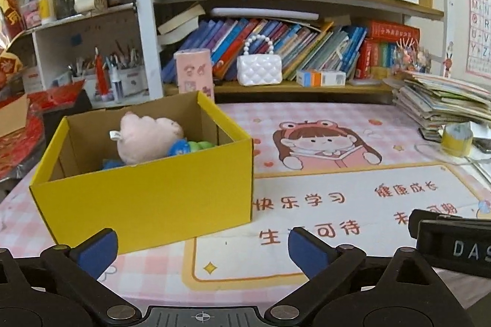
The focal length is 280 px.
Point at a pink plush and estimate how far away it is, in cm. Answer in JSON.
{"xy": [145, 139], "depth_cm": 39.1}
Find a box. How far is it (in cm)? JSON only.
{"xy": [170, 199], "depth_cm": 28.8}
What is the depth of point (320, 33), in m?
0.705
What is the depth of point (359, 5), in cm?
67.0
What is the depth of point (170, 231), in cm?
31.1
